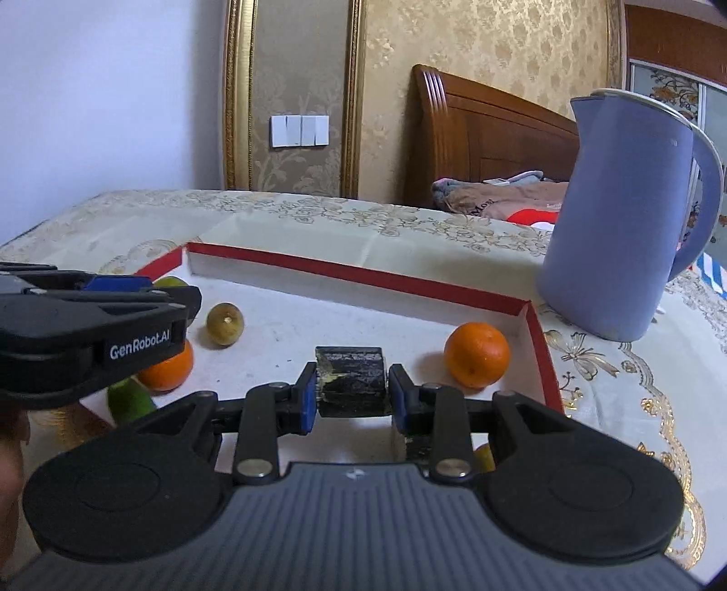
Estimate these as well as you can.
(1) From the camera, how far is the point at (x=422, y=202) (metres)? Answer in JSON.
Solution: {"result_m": 1.122}
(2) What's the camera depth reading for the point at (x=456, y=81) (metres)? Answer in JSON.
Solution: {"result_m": 1.046}
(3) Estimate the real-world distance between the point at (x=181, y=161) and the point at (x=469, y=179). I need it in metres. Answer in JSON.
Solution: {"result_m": 0.977}
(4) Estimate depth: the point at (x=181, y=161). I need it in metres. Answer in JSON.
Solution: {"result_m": 0.822}
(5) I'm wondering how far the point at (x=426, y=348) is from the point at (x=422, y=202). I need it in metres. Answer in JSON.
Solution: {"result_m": 0.962}
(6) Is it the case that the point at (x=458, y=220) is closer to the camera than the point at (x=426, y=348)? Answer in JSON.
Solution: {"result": false}
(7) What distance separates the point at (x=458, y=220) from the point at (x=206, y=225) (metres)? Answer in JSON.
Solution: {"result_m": 0.381}
